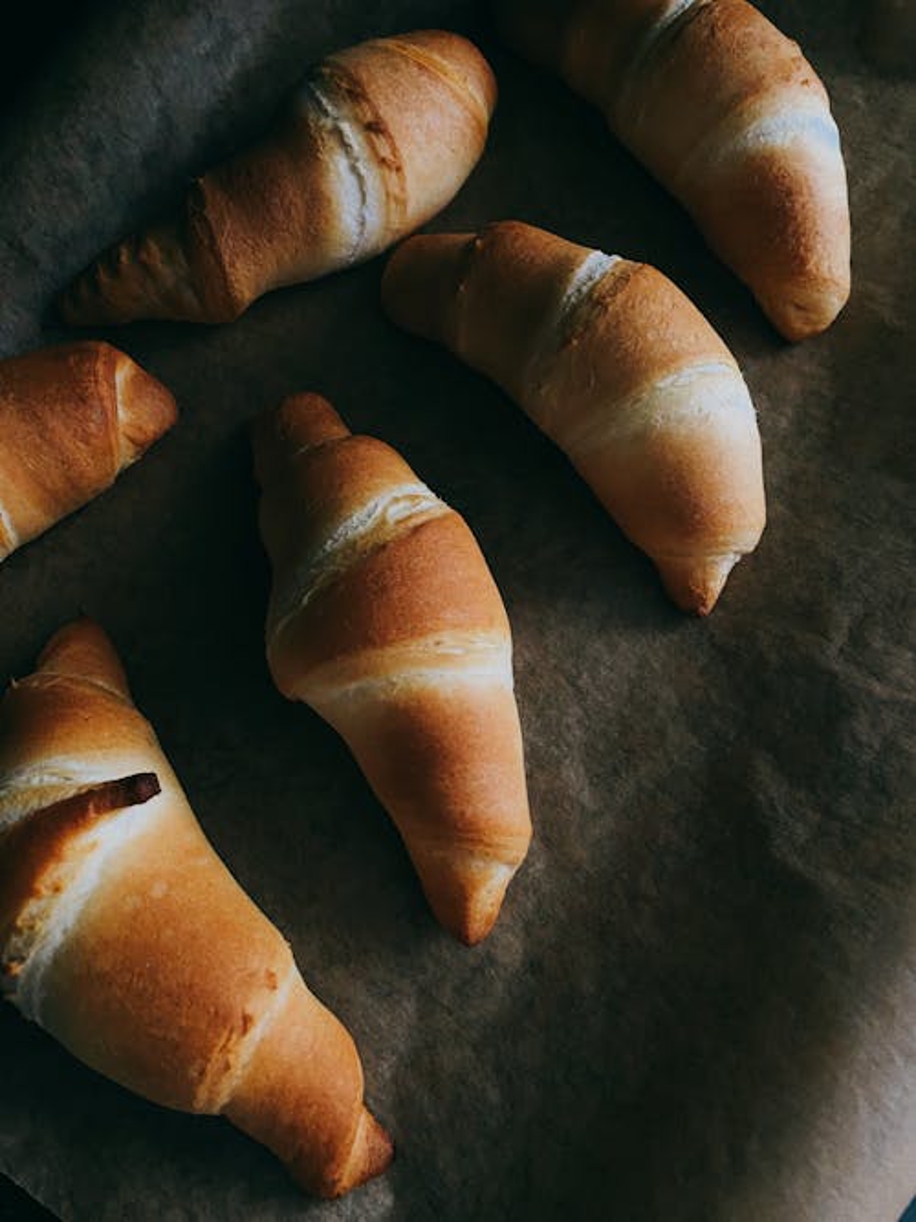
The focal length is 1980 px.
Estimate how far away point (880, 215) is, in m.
0.528
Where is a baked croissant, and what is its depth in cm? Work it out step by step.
Location: (398, 653)
Edges: (299, 400), (497, 911)
Size in the image = √((497 - 299)² + (911 - 400)²) = 548 px
Actual size ≈ 12.8 cm
Distance = focal length × actual size / size in the image = 1980 × 12.8 / 548 = 46.2 cm
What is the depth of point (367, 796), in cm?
48.3
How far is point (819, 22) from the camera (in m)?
0.542
